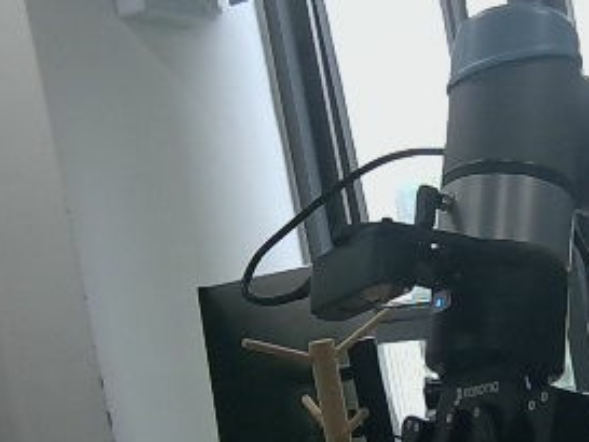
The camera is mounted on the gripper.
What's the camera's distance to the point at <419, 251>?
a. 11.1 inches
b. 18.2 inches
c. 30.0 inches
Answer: b.
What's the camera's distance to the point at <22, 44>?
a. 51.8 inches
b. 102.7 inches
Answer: b.
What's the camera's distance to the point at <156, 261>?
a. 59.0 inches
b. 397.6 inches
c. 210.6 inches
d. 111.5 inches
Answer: d.
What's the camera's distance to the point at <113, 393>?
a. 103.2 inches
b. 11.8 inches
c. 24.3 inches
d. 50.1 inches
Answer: a.
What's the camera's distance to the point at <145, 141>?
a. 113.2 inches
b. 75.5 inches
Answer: a.
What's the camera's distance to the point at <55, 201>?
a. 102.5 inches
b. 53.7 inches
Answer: a.
